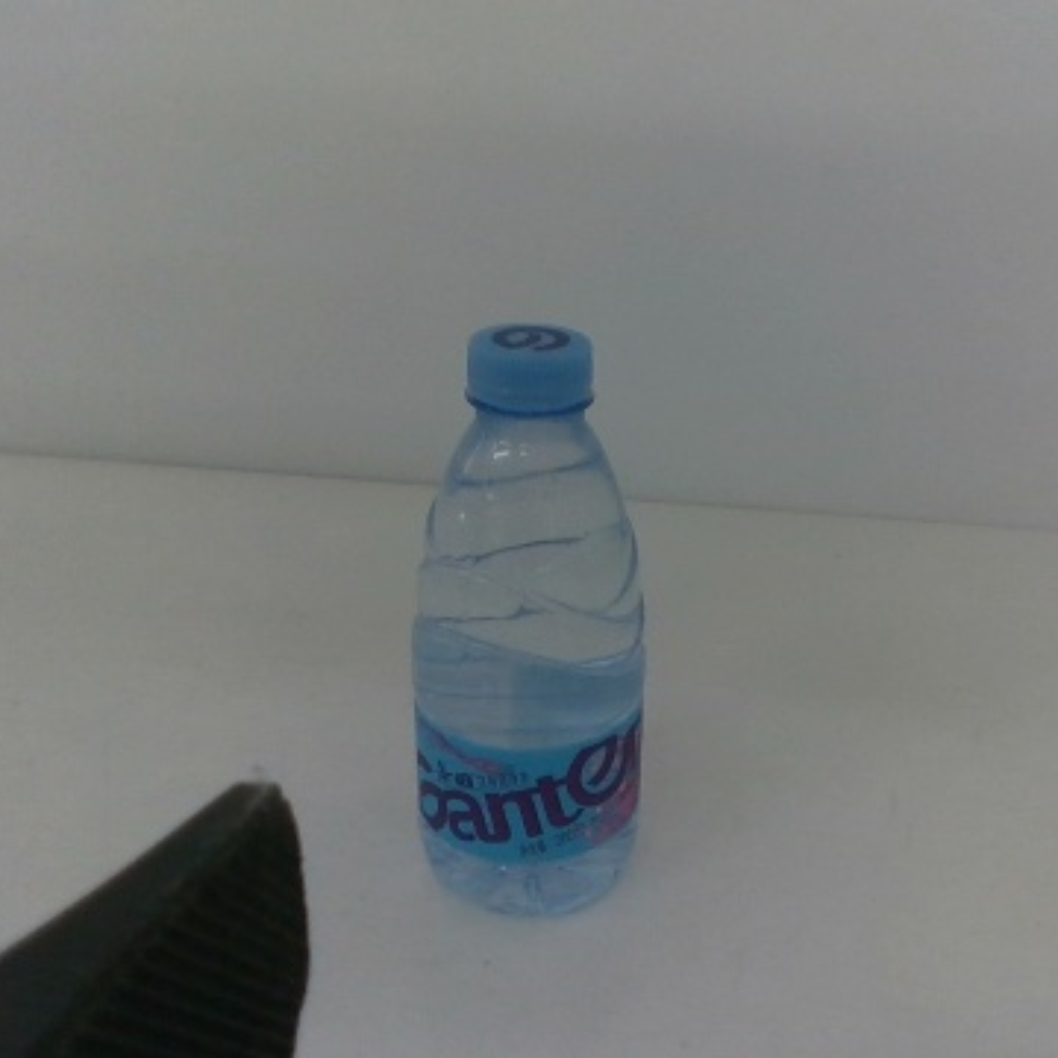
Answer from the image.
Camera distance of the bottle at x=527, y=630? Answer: 33.7 centimetres
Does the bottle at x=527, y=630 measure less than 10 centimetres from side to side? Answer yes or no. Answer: yes
